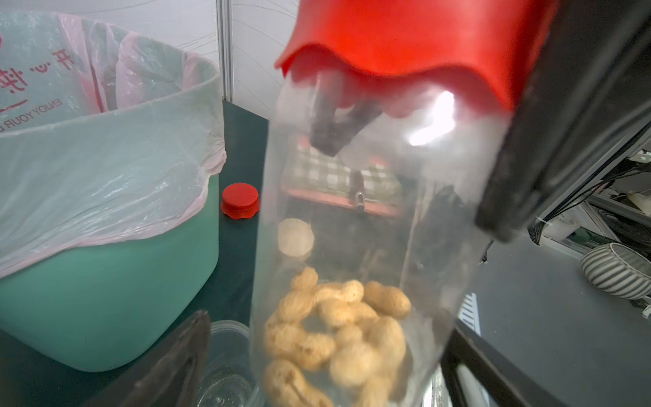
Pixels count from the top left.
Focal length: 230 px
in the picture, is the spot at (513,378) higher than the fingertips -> no
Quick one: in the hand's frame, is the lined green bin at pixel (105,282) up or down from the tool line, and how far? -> down 0.039 metres
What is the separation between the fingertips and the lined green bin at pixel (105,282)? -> 0.173 metres
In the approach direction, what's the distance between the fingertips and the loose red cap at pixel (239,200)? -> 0.306 metres
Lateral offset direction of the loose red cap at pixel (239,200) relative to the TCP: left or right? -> left
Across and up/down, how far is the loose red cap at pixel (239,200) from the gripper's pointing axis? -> left 0.149 metres, down 0.106 metres
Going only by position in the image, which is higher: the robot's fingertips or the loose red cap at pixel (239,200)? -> the loose red cap at pixel (239,200)
